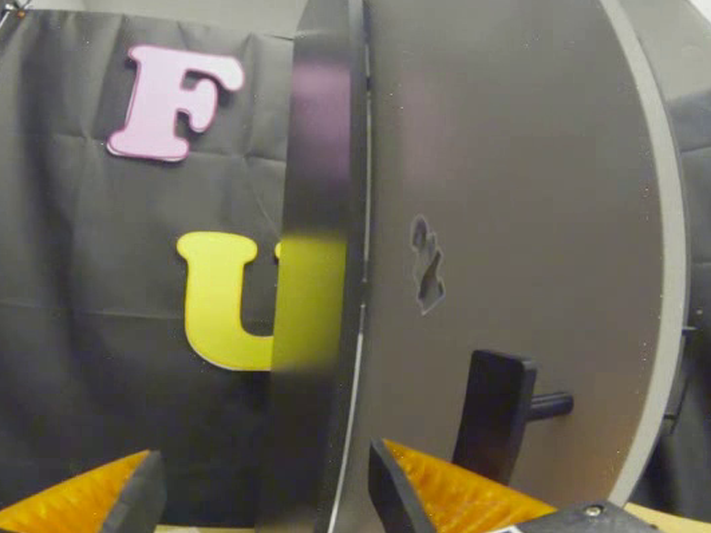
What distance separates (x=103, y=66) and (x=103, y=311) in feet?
2.135

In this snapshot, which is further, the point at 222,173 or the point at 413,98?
the point at 222,173

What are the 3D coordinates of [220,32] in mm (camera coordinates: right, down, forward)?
(-305, -659, 874)

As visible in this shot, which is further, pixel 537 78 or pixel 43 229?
pixel 43 229

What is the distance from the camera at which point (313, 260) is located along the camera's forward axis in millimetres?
443

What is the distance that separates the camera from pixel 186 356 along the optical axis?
78.4cm

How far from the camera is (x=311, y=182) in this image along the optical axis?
0.474m

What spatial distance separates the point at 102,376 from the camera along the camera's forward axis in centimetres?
70.1

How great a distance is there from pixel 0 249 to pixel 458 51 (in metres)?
0.850

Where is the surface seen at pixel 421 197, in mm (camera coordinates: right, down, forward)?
(46, -52, 288)

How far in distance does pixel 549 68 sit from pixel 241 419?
861 millimetres

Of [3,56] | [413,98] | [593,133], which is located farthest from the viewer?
[3,56]

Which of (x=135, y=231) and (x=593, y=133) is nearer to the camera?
(x=593, y=133)

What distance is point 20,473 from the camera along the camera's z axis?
564mm

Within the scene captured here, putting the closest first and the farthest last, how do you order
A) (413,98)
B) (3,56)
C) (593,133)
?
(593,133) < (413,98) < (3,56)

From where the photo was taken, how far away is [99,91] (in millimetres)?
757

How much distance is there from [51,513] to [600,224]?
0.680ft

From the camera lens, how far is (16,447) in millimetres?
573

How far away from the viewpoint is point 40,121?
26.91 inches

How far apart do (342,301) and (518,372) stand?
231 mm

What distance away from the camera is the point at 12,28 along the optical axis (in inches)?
25.55

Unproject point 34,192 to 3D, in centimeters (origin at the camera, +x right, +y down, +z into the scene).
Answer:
(-63.5, -16.4, 66.7)

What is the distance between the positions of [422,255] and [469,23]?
0.567 feet
